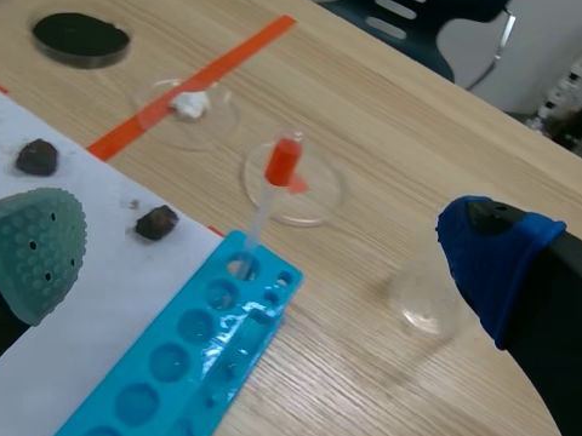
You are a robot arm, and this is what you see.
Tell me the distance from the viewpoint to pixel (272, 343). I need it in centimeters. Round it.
~32 cm
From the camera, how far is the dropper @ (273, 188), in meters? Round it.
~0.23 m
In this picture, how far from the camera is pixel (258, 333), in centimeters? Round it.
~26 cm
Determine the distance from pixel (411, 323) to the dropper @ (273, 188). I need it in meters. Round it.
~0.19 m
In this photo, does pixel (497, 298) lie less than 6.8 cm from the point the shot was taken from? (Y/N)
N
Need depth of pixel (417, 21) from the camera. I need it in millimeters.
~1175 mm
